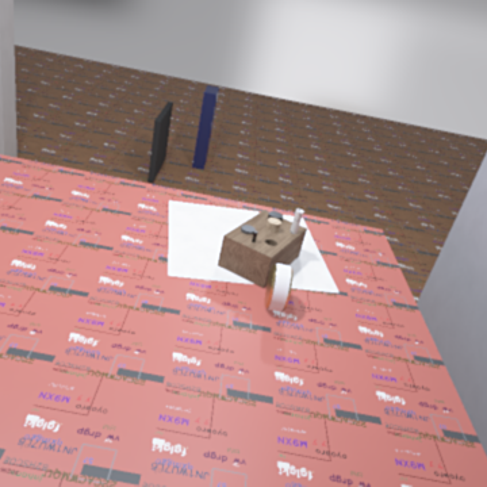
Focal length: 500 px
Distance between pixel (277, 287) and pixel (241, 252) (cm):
13.4 centimetres
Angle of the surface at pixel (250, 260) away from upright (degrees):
0 deg
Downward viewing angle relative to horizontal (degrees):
29 deg
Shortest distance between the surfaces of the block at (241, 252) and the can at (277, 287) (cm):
1.0 centimetres
